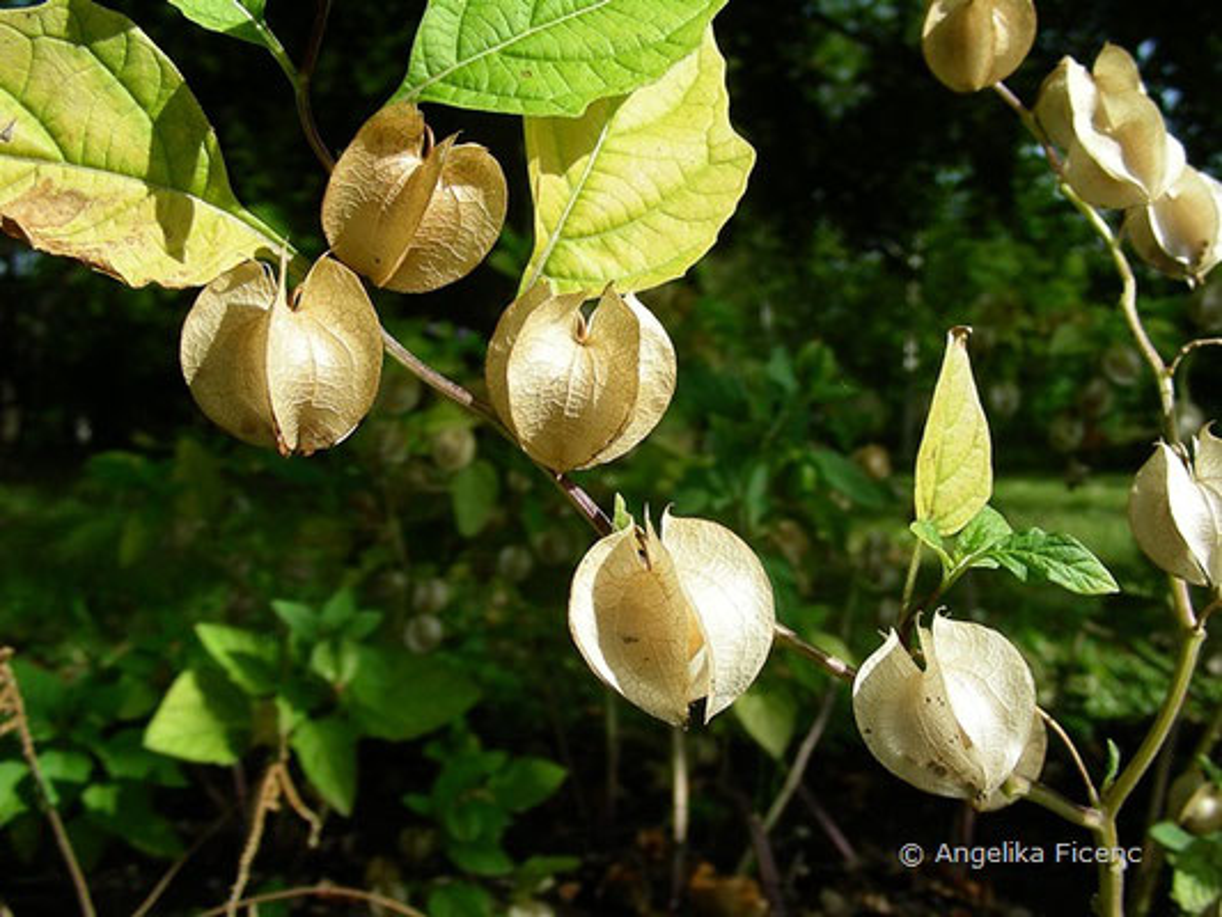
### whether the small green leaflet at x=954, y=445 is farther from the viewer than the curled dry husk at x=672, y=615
yes

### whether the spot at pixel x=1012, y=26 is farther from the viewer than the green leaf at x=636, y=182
yes

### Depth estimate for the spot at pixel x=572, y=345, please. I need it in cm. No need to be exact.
25 centimetres

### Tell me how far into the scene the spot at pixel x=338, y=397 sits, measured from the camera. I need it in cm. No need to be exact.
25 centimetres

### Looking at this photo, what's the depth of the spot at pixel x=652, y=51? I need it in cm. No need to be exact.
25 centimetres

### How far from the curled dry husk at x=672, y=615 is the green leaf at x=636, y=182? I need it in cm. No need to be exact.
7 centimetres

